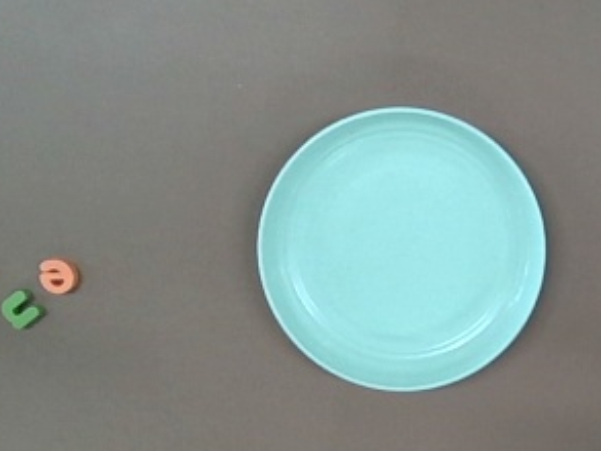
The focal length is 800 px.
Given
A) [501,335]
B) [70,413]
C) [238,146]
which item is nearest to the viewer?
[501,335]

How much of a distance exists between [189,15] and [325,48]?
0.096 m

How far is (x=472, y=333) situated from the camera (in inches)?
21.93

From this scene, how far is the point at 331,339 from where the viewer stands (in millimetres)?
577

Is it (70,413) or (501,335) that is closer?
(501,335)

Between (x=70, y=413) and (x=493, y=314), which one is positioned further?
(x=70, y=413)

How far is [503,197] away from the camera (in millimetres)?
536

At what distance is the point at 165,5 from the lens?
57.6 centimetres

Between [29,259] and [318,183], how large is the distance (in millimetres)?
225

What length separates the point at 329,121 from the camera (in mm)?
566

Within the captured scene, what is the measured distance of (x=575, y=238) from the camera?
54.3 cm

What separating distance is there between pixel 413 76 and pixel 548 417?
0.876 feet

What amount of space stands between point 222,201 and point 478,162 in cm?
18.6

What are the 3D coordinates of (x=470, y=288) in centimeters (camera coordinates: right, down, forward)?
(12.2, 4.5, 55.7)

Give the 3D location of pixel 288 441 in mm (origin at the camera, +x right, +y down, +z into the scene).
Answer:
(-9, 165, 605)

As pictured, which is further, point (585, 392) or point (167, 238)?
point (167, 238)

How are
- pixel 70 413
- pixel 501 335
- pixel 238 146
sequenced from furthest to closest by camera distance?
pixel 70 413 → pixel 238 146 → pixel 501 335

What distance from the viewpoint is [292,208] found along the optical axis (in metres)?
0.566

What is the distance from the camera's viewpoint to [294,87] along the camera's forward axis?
56.7cm

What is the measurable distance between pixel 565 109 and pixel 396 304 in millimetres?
182

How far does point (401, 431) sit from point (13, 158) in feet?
1.130

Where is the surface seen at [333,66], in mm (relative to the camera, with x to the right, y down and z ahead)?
(24, -109, 560)

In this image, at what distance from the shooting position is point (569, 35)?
52.6cm
